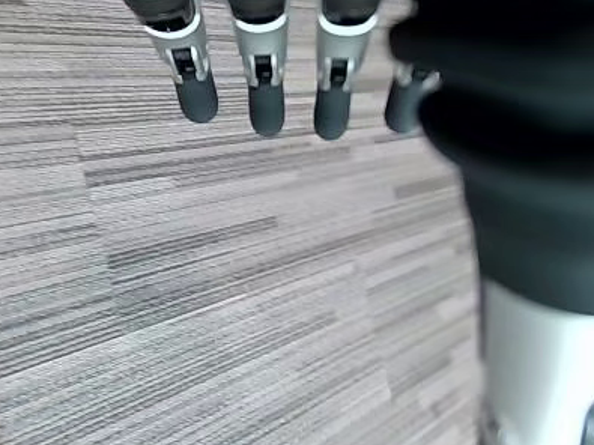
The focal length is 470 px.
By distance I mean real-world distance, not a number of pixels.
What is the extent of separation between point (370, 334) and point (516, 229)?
80.9cm

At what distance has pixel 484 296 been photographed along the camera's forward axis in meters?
0.104

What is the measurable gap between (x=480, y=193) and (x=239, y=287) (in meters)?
0.668

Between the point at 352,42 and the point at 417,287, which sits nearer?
the point at 352,42

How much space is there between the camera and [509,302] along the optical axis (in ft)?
0.320

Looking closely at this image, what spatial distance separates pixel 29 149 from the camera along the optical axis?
59.1 cm

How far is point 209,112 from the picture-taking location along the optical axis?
0.176 metres

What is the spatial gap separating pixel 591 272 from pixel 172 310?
639 mm

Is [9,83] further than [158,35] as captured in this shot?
Yes

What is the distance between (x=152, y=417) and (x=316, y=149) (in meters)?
0.484

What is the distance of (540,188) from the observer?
68 millimetres

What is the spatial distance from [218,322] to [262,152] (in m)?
0.275

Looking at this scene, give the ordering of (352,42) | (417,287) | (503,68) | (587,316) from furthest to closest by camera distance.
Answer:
(417,287)
(352,42)
(587,316)
(503,68)

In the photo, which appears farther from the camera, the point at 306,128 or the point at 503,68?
the point at 306,128

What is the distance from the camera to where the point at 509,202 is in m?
0.075

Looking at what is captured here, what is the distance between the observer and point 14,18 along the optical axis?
0.594m

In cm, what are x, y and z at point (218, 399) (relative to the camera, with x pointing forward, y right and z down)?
(69.3, -10.9, 25.1)

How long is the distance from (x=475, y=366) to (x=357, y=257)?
0.399 meters

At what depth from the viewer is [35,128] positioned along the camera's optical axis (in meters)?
0.597

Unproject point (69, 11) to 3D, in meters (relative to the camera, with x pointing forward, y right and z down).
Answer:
(0.627, -0.292, -0.275)

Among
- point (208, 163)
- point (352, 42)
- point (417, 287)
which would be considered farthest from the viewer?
point (417, 287)

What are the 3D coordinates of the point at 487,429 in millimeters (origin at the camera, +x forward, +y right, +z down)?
(134, 55, 60)

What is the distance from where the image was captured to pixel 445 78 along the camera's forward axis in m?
0.069
